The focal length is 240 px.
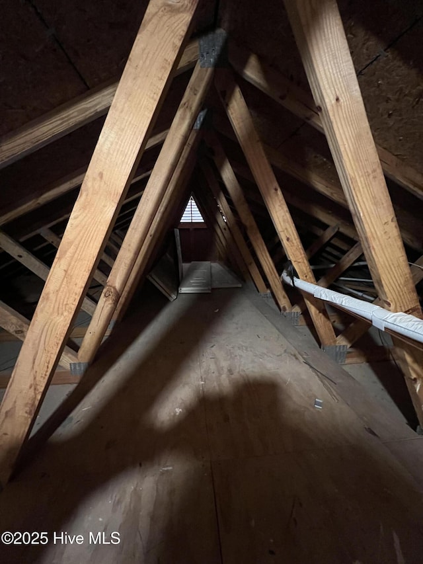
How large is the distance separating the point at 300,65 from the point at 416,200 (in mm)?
1241

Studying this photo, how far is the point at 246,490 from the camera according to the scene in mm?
932

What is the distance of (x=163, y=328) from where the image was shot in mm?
2627

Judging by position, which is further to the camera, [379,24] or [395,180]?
[395,180]

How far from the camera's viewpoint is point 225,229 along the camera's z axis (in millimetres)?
4453

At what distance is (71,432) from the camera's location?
1251 mm

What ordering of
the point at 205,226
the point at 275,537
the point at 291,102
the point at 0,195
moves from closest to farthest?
the point at 275,537
the point at 291,102
the point at 0,195
the point at 205,226

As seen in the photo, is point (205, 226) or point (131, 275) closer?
point (131, 275)

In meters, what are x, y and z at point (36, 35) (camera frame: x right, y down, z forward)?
(-0.63, -0.89, 0.85)

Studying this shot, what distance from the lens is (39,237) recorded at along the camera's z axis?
3.05m

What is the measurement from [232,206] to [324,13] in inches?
166

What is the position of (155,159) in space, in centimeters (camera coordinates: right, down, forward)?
(-63, -138, 264)

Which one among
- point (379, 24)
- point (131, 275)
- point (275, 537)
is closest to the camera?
point (275, 537)

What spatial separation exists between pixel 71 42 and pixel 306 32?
2.85ft

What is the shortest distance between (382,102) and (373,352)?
2148 millimetres

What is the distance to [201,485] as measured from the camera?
0.96m

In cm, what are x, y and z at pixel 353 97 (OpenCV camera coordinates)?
(48, -62, 80)

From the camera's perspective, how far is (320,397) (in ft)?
4.84

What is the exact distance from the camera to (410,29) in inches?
35.8

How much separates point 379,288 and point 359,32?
106 cm

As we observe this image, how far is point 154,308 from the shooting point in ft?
10.9

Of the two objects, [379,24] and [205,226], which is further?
[205,226]

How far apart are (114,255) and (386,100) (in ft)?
15.7
